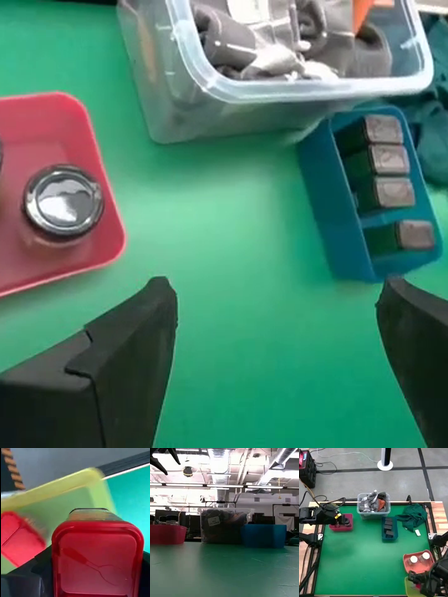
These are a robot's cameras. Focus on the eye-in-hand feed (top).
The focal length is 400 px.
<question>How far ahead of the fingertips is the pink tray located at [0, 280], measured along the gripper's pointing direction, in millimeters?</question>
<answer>172 mm</answer>
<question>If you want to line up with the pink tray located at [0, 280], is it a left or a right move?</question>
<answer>left</answer>
